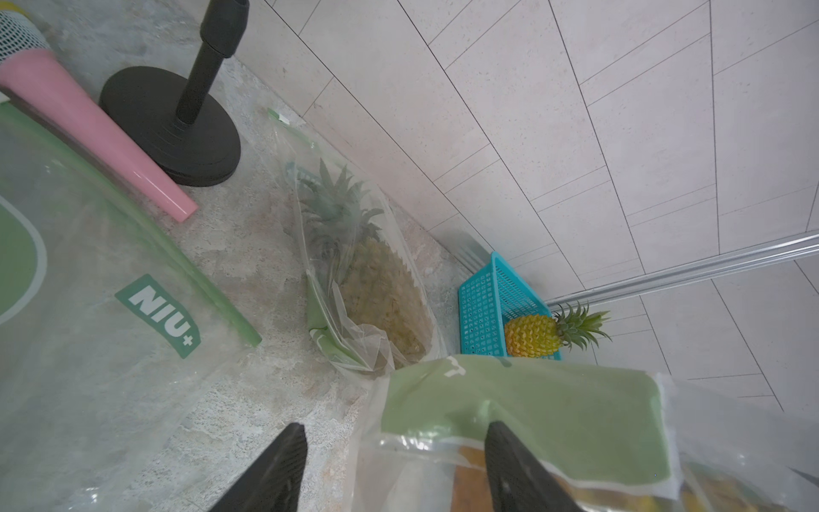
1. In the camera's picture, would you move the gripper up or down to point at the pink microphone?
up
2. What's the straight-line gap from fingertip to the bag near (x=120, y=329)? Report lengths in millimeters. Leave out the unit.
238
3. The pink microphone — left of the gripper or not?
Yes.
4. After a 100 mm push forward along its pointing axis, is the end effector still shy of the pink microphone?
Yes.
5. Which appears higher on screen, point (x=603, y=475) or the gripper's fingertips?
The gripper's fingertips.
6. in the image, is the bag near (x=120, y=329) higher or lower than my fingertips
Higher.
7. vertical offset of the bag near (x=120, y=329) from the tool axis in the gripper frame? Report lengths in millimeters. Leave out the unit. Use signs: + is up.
-46
